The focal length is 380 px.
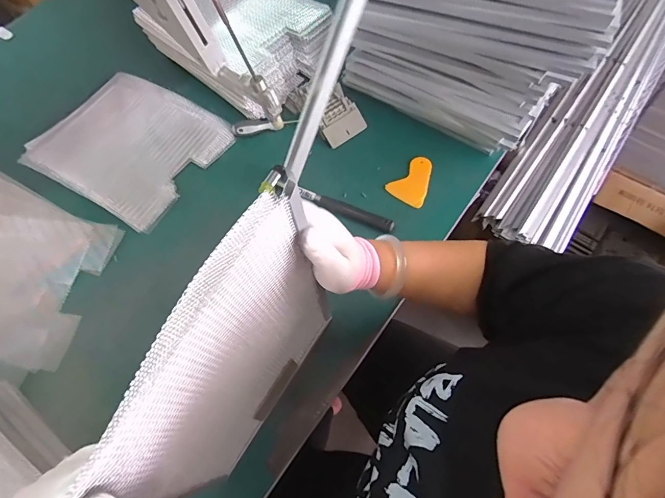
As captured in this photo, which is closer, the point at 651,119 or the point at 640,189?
the point at 640,189

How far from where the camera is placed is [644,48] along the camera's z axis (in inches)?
37.62

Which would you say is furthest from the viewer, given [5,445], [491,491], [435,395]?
[5,445]

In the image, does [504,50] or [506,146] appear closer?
[504,50]

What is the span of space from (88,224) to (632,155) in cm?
170.0

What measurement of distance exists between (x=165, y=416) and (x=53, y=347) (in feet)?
1.425

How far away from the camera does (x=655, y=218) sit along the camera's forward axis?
1013 mm

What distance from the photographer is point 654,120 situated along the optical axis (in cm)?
127.0

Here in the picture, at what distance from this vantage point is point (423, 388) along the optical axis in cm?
36.0

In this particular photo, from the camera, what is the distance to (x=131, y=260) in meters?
0.655

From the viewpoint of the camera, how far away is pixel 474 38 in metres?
0.527

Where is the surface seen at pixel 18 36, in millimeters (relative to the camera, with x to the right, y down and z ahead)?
(-770, -521, 942)

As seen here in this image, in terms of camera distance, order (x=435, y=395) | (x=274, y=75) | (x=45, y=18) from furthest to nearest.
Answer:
(x=45, y=18), (x=274, y=75), (x=435, y=395)

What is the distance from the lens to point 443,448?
1.030ft

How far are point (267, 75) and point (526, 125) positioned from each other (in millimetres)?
462

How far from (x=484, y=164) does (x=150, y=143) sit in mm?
634

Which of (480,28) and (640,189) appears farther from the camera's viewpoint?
(640,189)

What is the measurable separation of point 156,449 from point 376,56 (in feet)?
2.192

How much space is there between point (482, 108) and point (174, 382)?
0.605m

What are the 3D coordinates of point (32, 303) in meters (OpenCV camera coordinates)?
(-0.481, 0.088, 0.616)

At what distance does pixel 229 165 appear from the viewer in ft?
2.406

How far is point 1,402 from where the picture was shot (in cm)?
52.7

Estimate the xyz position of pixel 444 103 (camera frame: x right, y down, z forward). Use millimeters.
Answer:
(193, -251, 664)
